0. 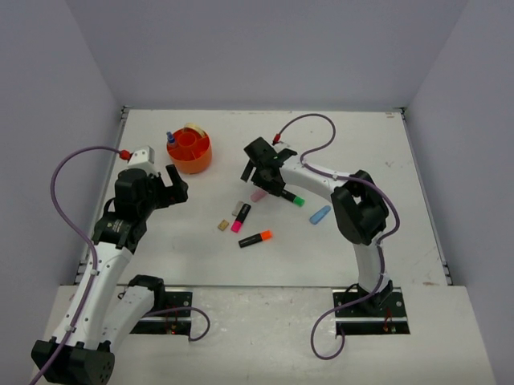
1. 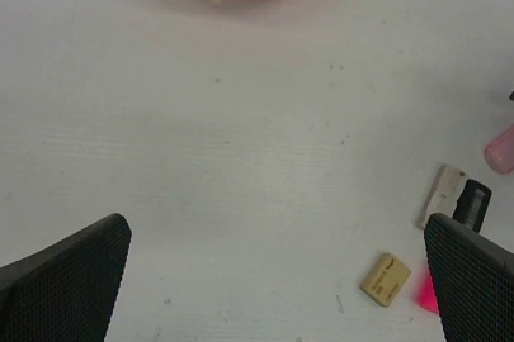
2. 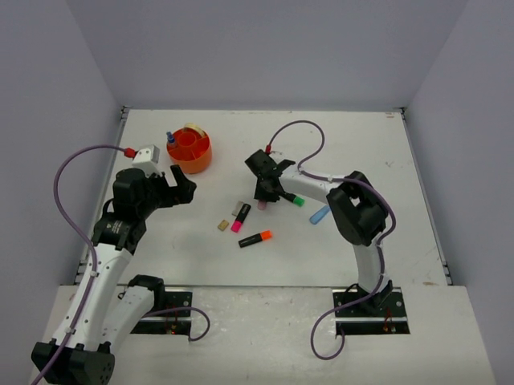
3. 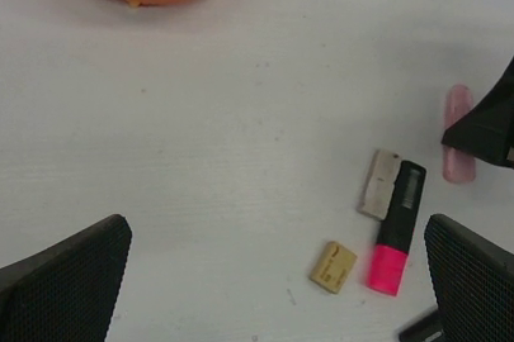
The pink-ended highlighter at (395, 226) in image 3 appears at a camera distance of thirty-eight centimetres.
